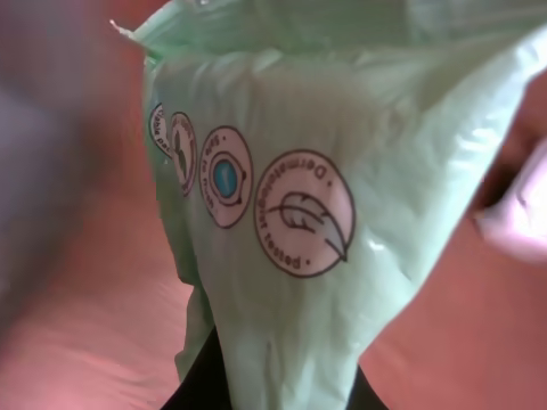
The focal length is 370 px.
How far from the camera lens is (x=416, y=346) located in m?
0.502

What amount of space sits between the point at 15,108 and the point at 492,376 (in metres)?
0.698

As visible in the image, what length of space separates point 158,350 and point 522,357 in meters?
0.512

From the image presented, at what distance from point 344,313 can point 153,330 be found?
1.337 feet

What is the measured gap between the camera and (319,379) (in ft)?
0.208

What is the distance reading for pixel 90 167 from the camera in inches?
16.58

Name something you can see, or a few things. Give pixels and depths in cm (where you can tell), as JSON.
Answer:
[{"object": "pale green plastic pouch", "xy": [358, 171]}, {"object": "white barcode scanner", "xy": [539, 199], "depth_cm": 48.2}]

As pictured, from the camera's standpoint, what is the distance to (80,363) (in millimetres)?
403

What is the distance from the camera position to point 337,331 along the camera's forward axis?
0.218ft

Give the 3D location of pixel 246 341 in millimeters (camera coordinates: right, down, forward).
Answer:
(-5, 26, 70)

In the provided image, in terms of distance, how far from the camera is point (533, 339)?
21.56 inches

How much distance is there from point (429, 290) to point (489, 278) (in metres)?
0.102

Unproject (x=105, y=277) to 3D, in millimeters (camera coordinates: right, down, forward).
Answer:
(-192, 82, 416)

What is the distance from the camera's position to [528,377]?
0.540m

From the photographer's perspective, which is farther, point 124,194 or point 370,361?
point 370,361

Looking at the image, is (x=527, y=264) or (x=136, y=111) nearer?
(x=136, y=111)

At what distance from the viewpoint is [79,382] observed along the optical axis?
401 millimetres

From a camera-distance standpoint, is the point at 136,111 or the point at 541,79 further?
the point at 541,79
